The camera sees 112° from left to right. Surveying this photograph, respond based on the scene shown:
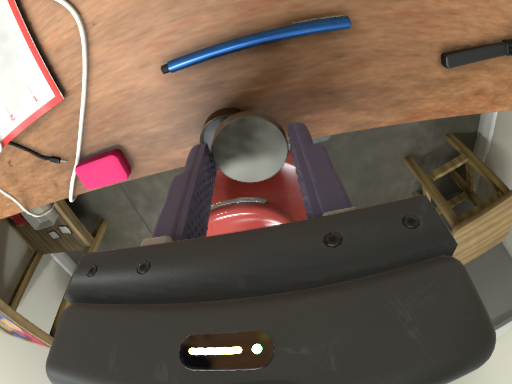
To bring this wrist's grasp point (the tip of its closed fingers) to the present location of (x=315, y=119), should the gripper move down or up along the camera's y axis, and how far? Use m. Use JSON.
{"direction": "up", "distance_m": 0.025}

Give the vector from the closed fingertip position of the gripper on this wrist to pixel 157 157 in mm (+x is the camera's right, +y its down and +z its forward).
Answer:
(-73, -1, 42)

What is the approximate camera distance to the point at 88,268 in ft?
0.228

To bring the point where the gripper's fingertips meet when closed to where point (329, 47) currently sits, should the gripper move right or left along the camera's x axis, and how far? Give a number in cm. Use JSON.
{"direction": "right", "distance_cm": 5.0}

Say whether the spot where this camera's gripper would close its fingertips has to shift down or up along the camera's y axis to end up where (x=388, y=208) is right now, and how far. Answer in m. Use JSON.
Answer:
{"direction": "down", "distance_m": 0.030}

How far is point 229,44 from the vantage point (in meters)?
0.136

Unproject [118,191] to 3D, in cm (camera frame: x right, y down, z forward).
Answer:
(-66.8, -0.2, 115.6)

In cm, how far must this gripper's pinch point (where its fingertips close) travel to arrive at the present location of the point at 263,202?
51.1

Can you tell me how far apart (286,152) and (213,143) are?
4.1 cm

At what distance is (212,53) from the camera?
5.47 inches

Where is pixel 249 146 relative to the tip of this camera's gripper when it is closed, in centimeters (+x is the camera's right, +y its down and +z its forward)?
(0.0, 0.1, -0.7)

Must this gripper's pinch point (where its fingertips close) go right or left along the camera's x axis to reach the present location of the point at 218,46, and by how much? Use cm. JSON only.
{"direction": "left", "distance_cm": 1.9}

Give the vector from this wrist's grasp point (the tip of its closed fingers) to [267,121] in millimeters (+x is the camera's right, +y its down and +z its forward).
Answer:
(9, -11, -17)

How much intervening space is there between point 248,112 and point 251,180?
4.2cm

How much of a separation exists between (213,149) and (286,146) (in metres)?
0.041

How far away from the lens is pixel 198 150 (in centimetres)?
14.0

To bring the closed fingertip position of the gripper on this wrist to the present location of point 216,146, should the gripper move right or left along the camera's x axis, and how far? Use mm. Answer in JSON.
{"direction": "left", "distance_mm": 18}

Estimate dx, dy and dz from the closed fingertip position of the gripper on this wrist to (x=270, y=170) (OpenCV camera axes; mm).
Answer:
(12, 13, 3)

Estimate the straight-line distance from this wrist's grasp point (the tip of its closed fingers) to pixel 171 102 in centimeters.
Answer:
6.6

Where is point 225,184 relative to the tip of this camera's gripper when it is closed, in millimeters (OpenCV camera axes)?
(-106, -1, 785)
